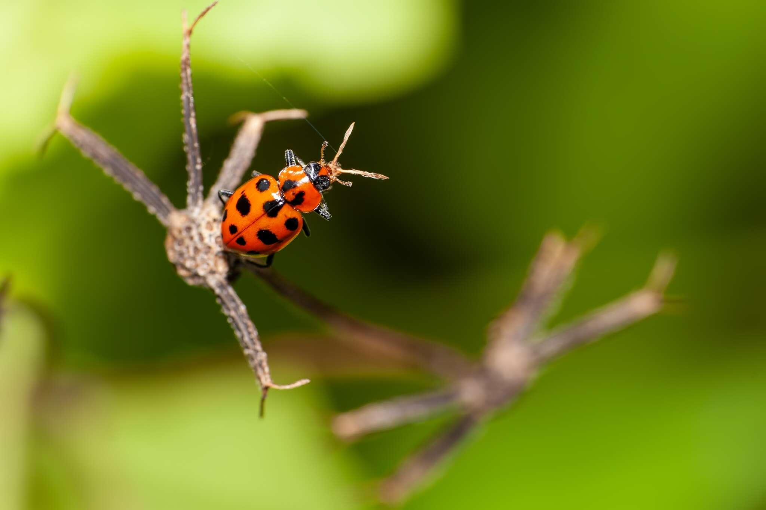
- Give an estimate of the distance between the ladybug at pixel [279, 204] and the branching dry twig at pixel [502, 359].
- 2 cm
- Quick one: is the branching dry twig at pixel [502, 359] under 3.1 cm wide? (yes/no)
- Yes
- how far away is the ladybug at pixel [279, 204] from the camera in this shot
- 5 cm
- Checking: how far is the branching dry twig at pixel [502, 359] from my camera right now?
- 7 cm
